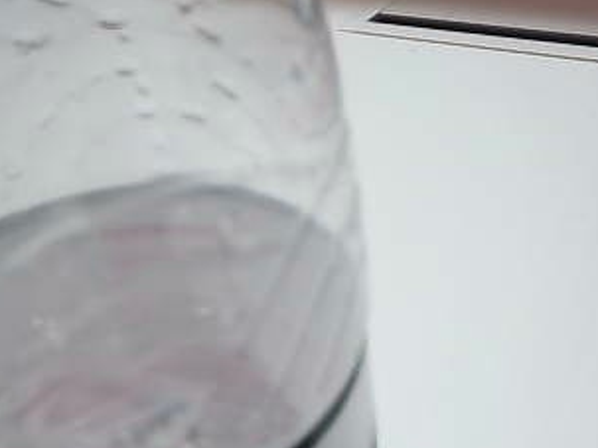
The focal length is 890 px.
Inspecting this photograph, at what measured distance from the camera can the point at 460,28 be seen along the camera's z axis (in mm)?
534

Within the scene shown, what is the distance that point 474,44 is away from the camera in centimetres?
50.4

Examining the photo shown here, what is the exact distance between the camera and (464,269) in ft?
1.07

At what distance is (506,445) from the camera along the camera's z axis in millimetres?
253

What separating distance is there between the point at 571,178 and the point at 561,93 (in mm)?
82

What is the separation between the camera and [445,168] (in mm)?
390

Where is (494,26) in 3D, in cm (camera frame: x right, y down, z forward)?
(11.3, -11.5, 52.6)

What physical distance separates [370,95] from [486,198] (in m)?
0.12

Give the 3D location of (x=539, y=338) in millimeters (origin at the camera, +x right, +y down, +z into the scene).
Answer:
(78, 37, 289)

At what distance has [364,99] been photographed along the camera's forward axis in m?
0.46

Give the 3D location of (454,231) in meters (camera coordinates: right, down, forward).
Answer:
(0.060, 0.003, 0.347)

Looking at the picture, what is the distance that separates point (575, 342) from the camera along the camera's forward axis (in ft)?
0.94

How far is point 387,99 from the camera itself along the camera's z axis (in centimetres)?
45.6

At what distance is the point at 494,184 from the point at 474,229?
0.117 feet

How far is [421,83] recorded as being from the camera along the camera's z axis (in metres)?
0.47
